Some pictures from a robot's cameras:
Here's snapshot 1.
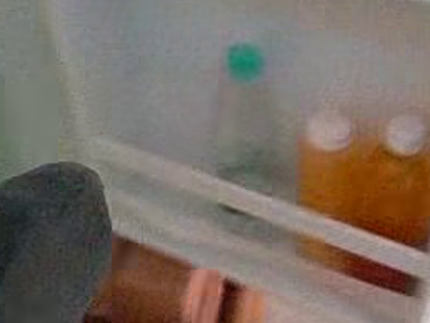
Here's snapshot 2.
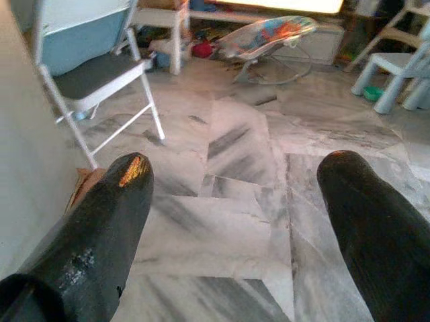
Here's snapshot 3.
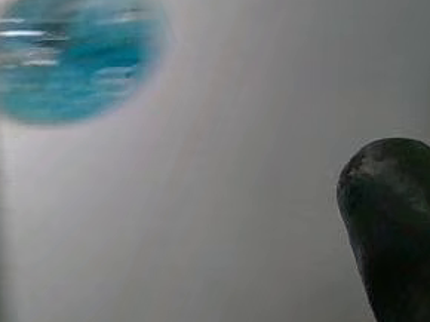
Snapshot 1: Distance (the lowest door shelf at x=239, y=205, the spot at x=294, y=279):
8.9 cm.
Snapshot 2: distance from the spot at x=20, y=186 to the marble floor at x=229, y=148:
89.5 cm.
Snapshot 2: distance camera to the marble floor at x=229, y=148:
128.6 cm.
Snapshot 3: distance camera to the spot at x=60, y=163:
27.3 cm.
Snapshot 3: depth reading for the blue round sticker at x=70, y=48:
24.1 cm.
